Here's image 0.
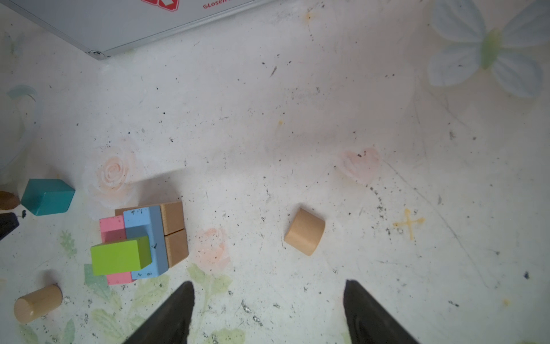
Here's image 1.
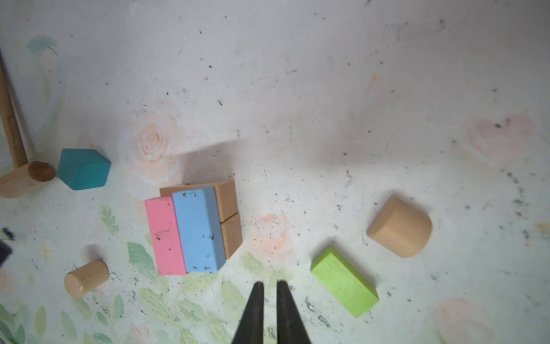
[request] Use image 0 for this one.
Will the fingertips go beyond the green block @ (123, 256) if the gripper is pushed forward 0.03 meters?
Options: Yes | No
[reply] No
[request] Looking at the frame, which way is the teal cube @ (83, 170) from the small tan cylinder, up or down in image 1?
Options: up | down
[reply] up
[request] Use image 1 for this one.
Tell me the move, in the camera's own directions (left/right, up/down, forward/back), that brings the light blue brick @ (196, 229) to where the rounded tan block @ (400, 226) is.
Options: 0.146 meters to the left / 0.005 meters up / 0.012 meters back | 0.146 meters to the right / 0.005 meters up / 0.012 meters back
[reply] 0.146 meters to the right / 0.005 meters up / 0.012 meters back
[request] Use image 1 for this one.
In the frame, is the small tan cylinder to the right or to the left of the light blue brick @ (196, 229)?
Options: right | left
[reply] left
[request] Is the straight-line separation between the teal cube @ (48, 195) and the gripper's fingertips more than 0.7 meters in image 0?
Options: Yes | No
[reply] No
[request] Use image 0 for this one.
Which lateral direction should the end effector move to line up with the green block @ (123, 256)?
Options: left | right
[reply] left
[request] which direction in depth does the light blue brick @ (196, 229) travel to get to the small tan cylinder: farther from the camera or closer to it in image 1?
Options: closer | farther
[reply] farther
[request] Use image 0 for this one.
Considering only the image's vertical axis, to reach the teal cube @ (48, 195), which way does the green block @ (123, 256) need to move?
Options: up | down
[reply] up
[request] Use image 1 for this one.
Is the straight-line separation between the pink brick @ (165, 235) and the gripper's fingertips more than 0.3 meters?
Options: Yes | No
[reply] No
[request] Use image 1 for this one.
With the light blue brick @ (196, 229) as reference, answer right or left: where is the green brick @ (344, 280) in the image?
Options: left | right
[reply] right
